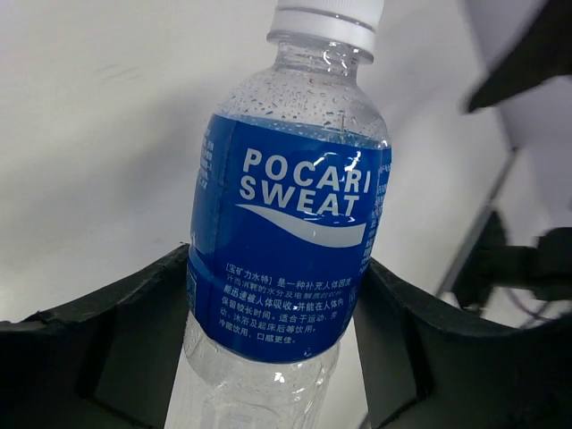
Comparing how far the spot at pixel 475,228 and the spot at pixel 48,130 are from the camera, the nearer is the spot at pixel 48,130.
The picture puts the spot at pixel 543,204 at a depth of 28.0 inches.
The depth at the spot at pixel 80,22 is 8.7 inches.
